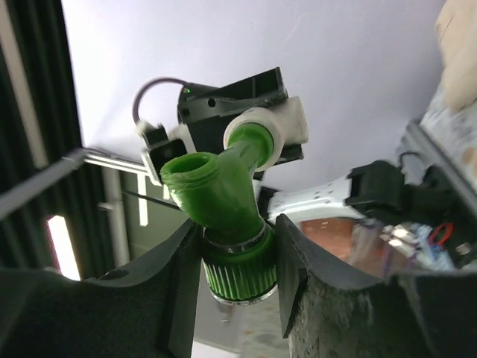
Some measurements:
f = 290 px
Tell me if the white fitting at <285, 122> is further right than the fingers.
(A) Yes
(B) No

(A)

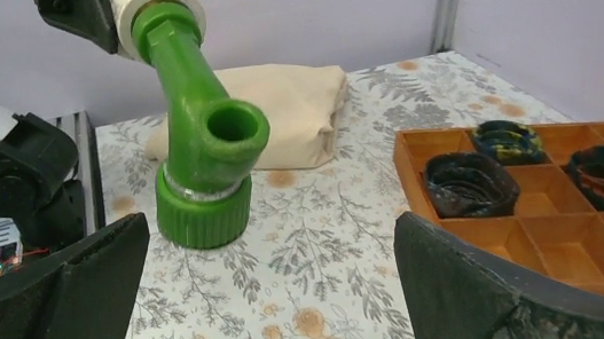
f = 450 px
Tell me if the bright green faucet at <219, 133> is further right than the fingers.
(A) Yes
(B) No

(B)

